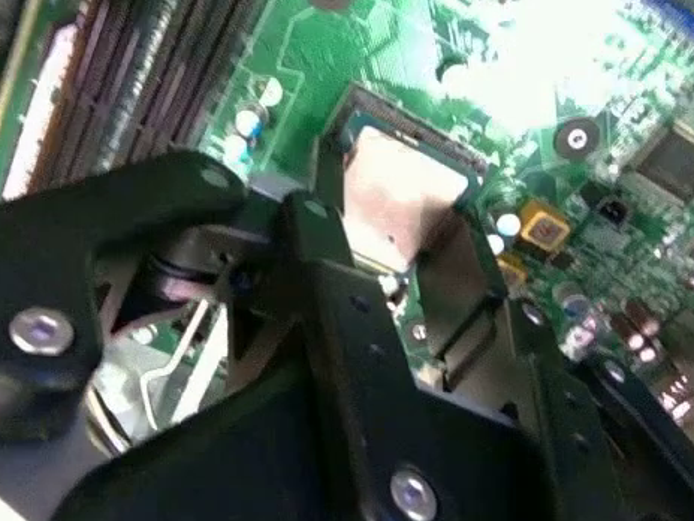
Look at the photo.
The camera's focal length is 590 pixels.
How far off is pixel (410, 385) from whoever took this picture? 3.2 in
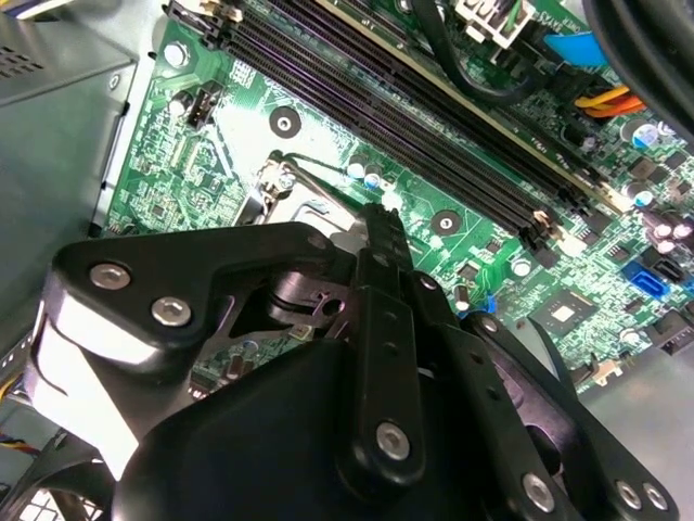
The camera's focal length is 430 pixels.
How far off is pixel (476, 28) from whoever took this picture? 4.7 in
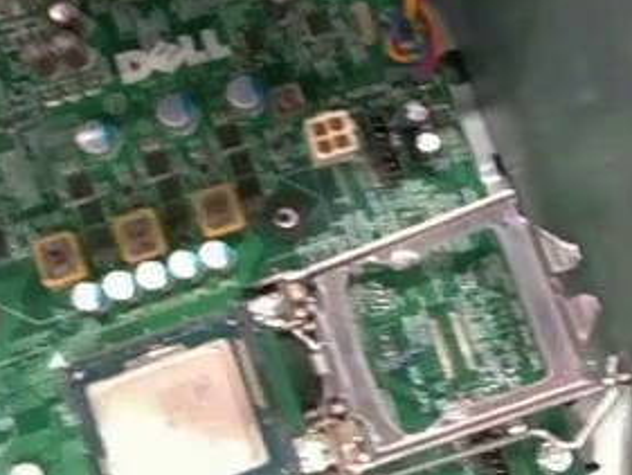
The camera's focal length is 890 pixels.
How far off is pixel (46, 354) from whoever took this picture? 8.3 in
